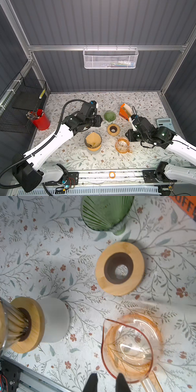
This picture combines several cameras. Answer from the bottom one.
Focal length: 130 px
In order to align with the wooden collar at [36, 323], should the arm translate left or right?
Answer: I'd say left.
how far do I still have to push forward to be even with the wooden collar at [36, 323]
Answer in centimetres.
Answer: I'd say 13.4 centimetres.
